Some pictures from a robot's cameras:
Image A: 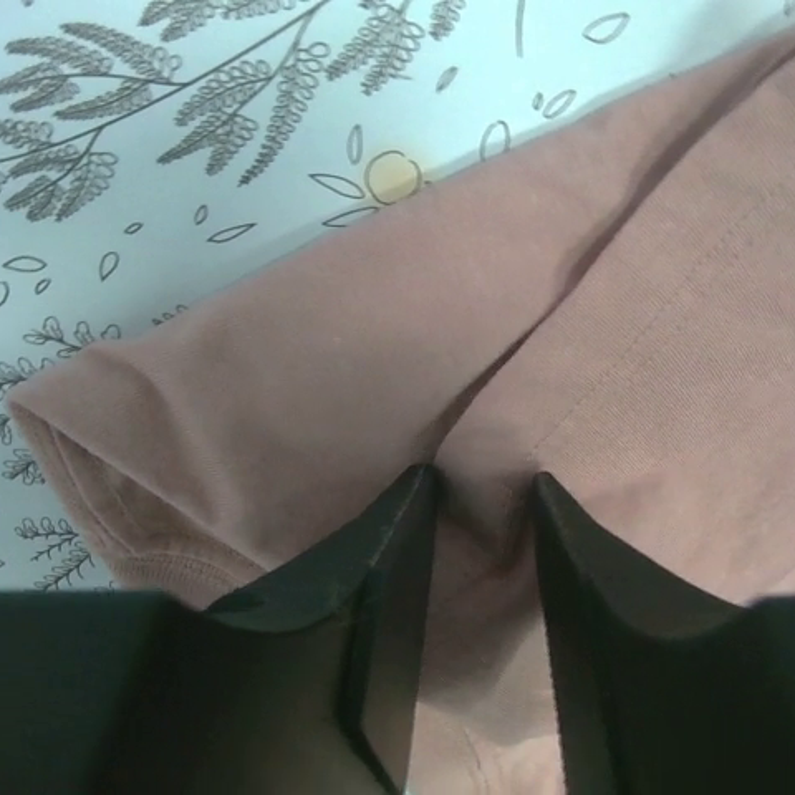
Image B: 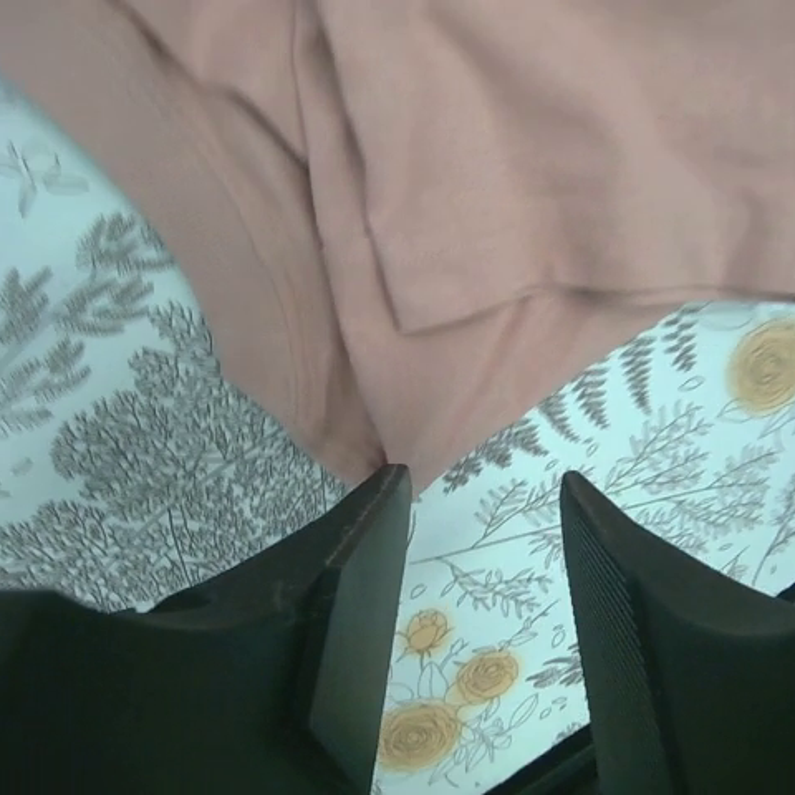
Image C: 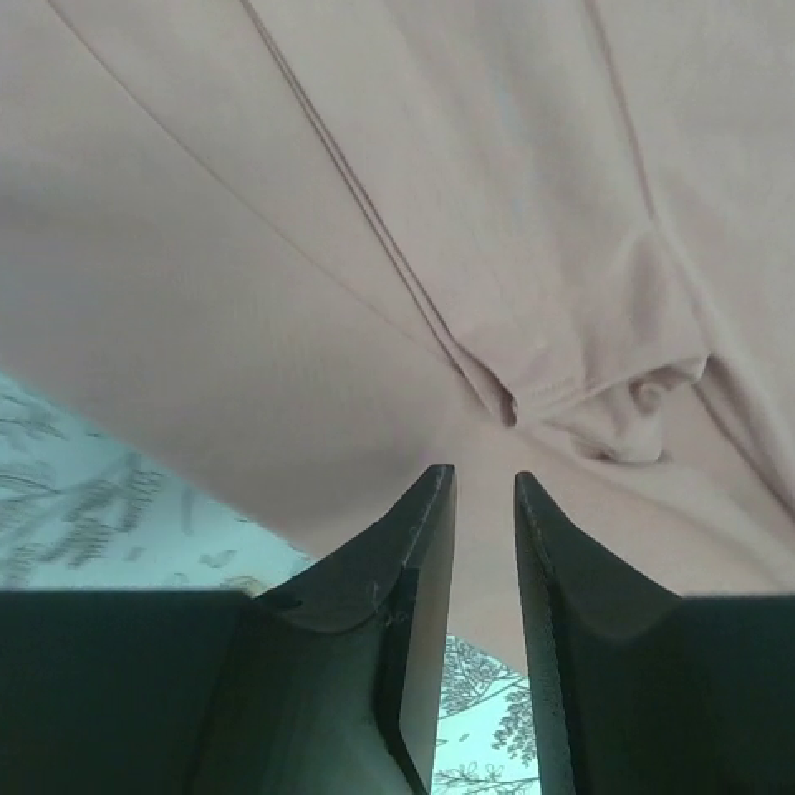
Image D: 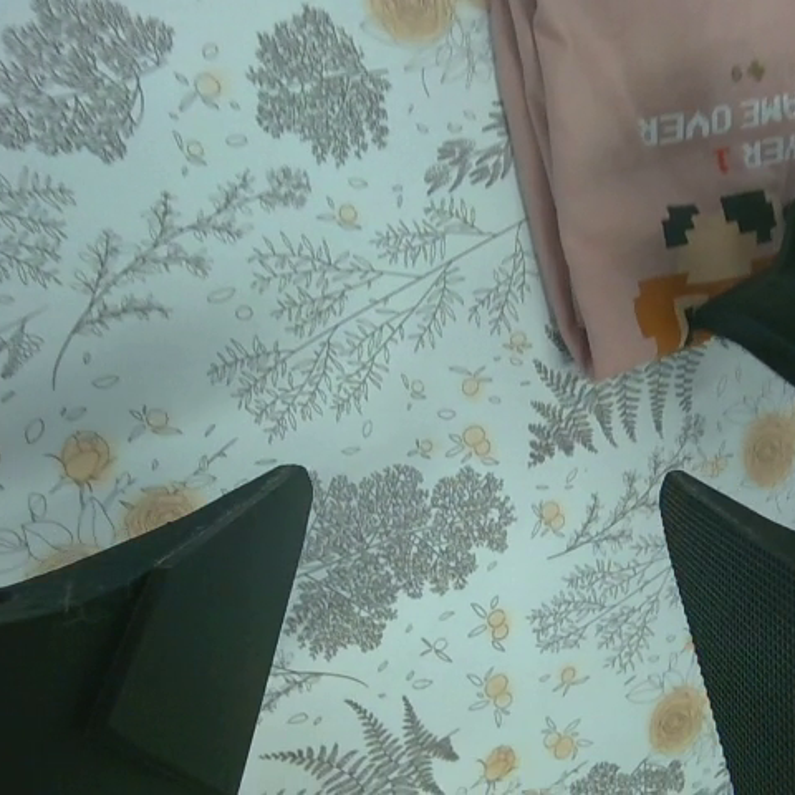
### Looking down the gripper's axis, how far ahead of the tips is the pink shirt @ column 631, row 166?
The approach-axis offset between the TCP and the pink shirt @ column 631, row 166 is 20.4 cm.

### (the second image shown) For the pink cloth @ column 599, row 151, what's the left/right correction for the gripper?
With respect to the gripper tips, the lateral displacement of the pink cloth @ column 599, row 151 is 3.3 cm right.

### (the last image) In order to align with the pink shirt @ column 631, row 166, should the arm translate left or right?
In the photo, the pink shirt @ column 631, row 166 is found to the right of the gripper.

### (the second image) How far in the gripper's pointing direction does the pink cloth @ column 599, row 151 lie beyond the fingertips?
Depth-wise, along the approach, the pink cloth @ column 599, row 151 lies in front of the fingers by 9.3 cm.

